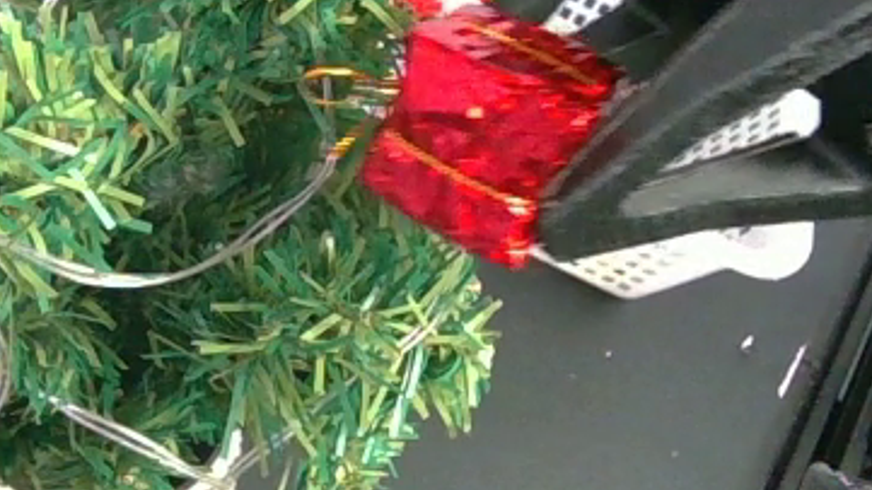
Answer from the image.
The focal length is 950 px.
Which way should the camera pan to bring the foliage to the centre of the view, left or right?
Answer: left
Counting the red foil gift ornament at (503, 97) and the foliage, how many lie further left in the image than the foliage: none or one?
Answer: none
